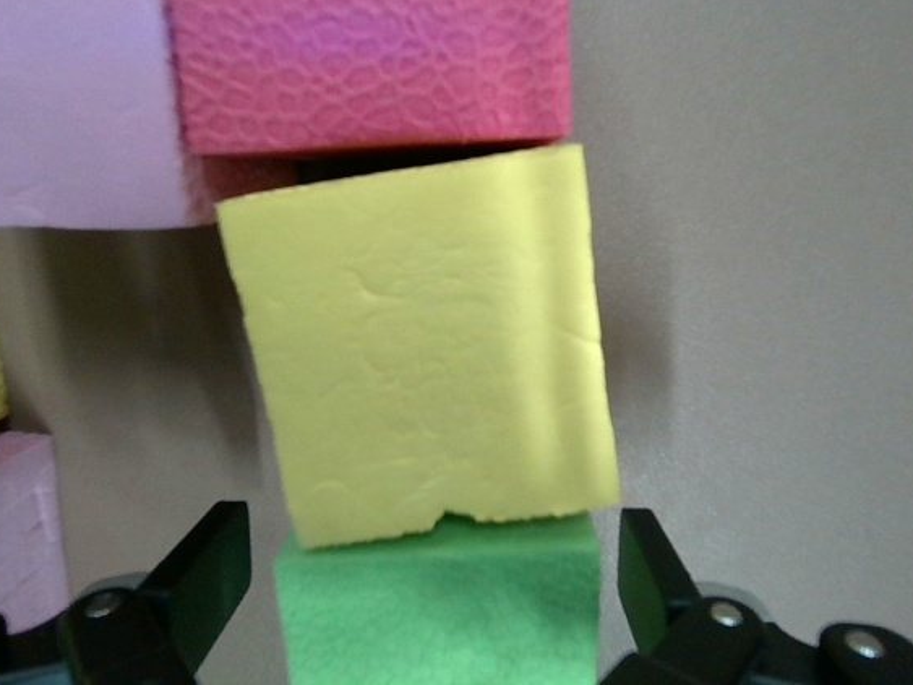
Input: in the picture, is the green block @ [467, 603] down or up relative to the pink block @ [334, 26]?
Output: down
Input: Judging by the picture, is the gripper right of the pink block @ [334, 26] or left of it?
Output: right
